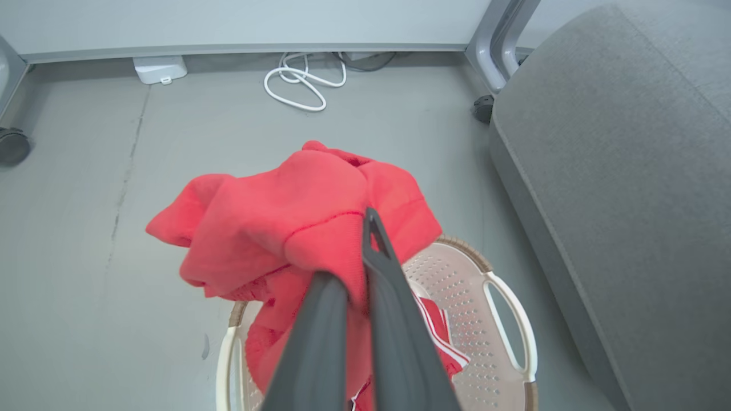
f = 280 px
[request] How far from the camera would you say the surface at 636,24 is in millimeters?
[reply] 301
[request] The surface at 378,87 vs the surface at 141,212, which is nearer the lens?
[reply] surface at 141,212
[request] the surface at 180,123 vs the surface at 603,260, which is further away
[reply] surface at 180,123
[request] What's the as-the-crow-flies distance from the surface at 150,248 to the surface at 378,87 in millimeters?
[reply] 553
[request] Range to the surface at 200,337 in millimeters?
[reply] 375
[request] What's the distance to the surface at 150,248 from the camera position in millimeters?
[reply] 415
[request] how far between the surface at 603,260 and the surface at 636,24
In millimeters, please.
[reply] 279
